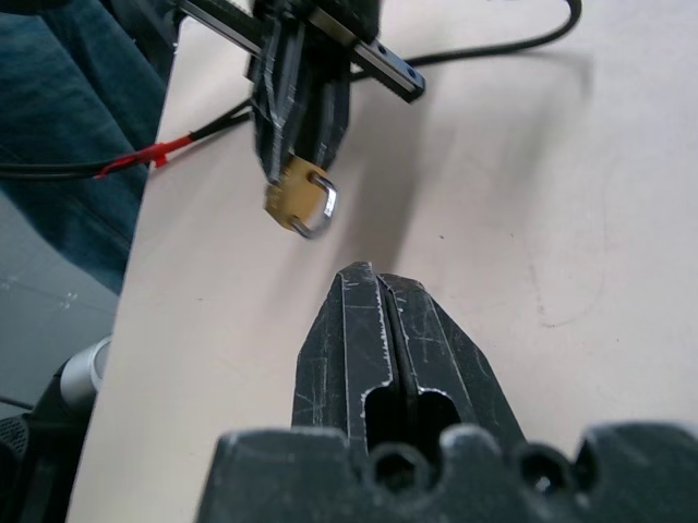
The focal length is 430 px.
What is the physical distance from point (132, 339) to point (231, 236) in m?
0.074

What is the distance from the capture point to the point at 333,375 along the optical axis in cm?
6.2

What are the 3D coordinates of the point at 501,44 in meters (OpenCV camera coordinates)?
(0.088, -0.122, 0.250)

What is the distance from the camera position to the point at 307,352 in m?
0.068

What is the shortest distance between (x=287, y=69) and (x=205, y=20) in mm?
55

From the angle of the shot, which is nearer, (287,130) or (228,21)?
(287,130)

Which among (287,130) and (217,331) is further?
(217,331)

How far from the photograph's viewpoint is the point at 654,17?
21.9 cm

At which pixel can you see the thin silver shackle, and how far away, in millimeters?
(327, 208), 156 millimeters

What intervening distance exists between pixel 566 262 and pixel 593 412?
0.181 feet

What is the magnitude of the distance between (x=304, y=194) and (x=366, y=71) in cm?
8.3

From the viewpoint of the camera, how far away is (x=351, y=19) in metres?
0.172

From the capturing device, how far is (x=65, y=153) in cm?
65.6

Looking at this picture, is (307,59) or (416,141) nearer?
(307,59)

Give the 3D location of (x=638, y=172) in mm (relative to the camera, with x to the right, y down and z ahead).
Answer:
(113, -32, 169)

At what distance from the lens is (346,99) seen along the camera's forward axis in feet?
0.605

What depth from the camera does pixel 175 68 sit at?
484 millimetres

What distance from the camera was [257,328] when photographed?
19.3 centimetres
